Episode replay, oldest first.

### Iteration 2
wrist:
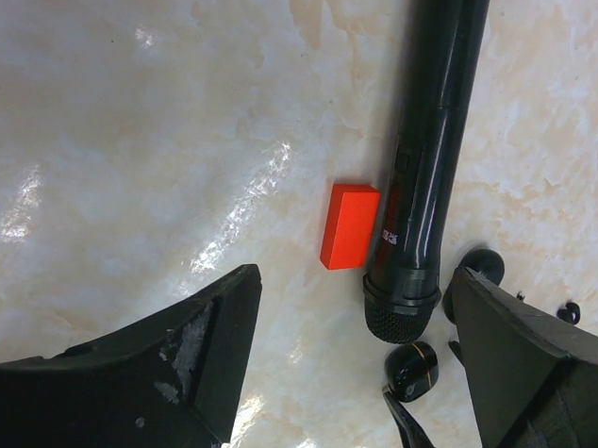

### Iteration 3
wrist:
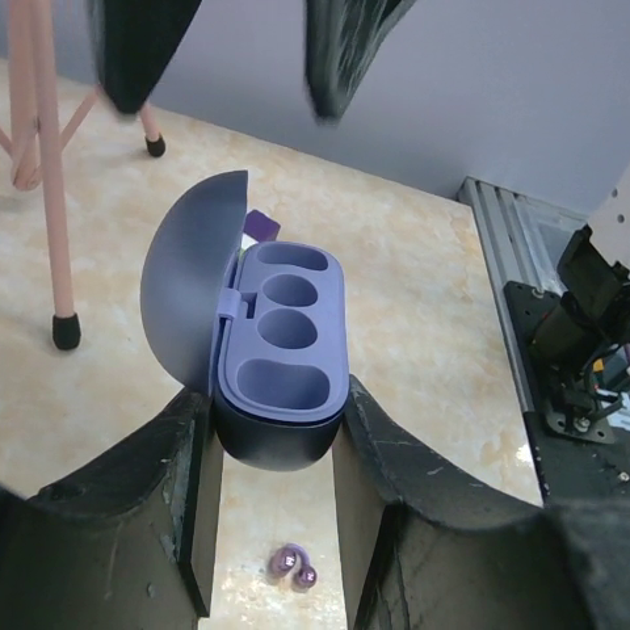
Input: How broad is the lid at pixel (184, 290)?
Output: 1.7 cm
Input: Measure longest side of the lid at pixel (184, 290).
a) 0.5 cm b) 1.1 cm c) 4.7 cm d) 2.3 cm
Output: c)
